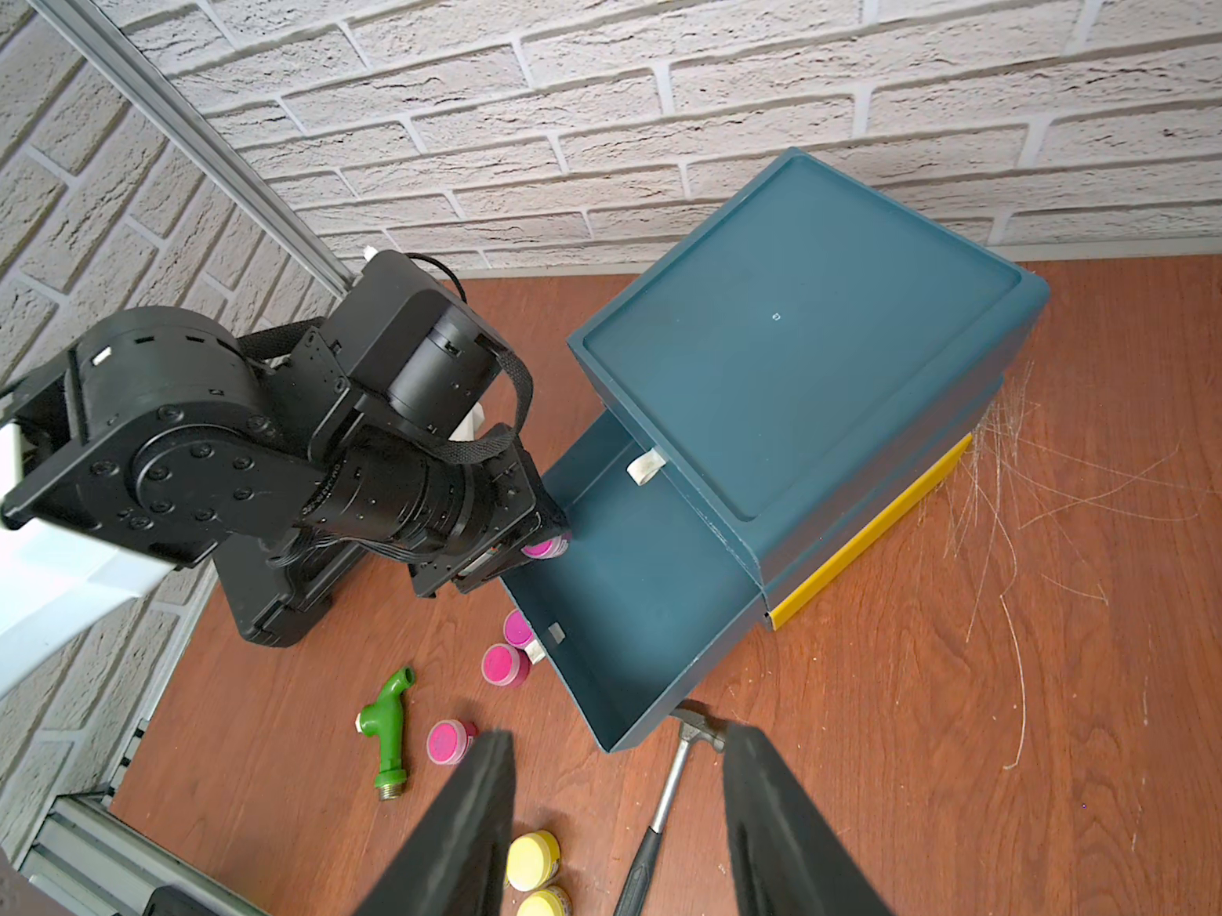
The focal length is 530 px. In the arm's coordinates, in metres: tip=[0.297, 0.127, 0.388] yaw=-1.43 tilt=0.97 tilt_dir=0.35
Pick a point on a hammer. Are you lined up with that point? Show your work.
Hammer: pixel (697, 729)
Where the gripper would land, going straight down: (757, 755)
Gap right in the image ≈ -0.045 m
Gap up in the image ≈ 0.016 m
Image right, in the arm's axes = (cos(yaw), sin(yaw)) = (cos(-1.43), sin(-1.43)) = (0.140, -0.990)
Image up, in the arm's axes = (-sin(yaw), cos(yaw)) = (0.990, 0.140)
Move = gap right × image right + gap up × image up = -0.045 × (0.140, -0.990) + 0.016 × (0.990, 0.140) = (0.010, 0.047) m
New position = tip + move = (0.297, 0.127) + (0.010, 0.047) = (0.307, 0.174) m
Distance to move = √(0.010² + 0.047²) = 0.048 m
Lined up (within 0.02 m)? 0.048 ≥ 0.02, so no
